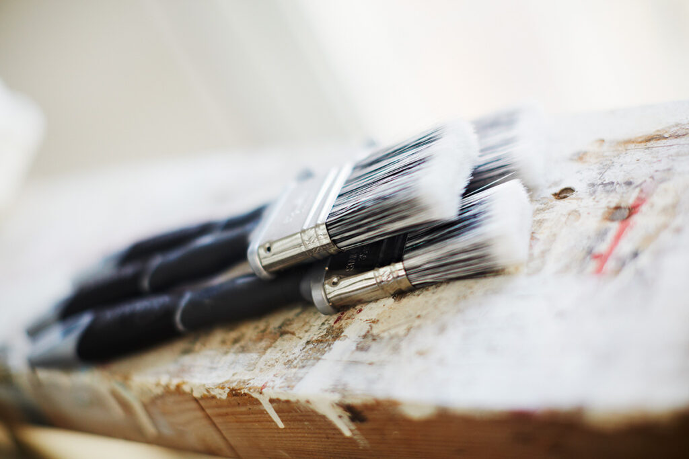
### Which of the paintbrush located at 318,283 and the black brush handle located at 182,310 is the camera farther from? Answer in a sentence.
As for the paintbrush located at 318,283 and the black brush handle located at 182,310, the farther away is the black brush handle.

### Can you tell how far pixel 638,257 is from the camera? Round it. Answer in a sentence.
From the look of it, pixel 638,257 is 17 centimetres from the camera.

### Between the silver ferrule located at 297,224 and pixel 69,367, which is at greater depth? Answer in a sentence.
Between the silver ferrule located at 297,224 and pixel 69,367, the greater distance from the camera belongs to pixel 69,367.

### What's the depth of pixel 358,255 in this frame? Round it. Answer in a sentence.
The distance from the camera to pixel 358,255 is 21 centimetres.

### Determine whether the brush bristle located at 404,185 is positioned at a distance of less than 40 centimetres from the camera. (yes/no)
yes

